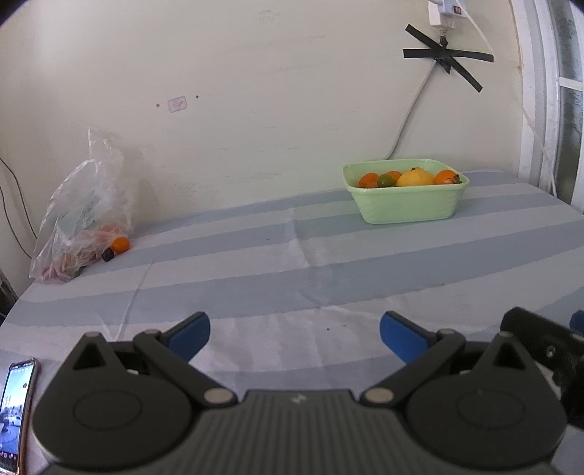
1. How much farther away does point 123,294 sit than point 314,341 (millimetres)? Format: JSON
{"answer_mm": 88}
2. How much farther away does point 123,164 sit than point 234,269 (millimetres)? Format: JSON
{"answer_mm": 119}
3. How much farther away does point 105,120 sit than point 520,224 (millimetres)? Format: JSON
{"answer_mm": 95}
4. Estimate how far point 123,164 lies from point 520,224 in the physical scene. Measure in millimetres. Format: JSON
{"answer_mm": 678}
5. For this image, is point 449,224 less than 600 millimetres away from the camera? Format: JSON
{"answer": true}
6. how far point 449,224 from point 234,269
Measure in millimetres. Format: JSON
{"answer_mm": 276}
